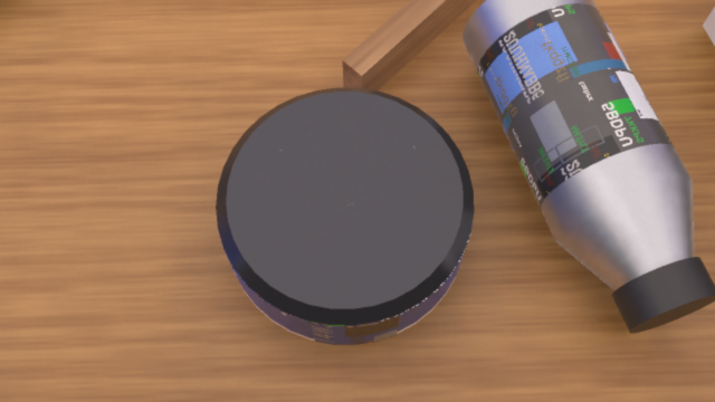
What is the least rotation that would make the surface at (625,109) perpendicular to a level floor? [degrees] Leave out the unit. 76
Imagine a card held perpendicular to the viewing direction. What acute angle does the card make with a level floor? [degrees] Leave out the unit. 23
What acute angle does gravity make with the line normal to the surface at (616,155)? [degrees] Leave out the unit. 11
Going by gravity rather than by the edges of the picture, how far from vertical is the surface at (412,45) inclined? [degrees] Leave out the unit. 0
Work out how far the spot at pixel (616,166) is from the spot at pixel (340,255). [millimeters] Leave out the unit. 90
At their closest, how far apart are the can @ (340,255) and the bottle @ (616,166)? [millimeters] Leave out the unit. 21
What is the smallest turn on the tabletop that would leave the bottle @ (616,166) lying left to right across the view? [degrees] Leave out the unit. 71
